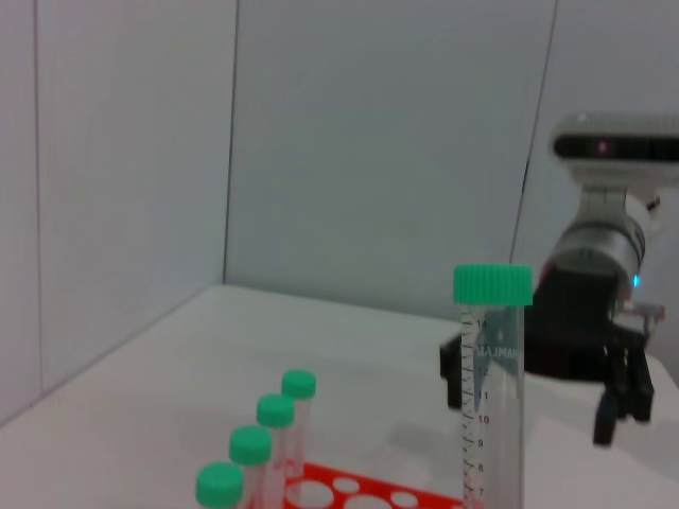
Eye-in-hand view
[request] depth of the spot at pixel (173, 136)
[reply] 71.5 centimetres
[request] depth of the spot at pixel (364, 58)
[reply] 82.7 centimetres
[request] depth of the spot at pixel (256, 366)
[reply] 66.1 centimetres
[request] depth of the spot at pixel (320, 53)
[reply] 83.5 centimetres
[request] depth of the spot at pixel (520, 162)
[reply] 82.2 centimetres
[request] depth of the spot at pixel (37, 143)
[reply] 50.1 centimetres
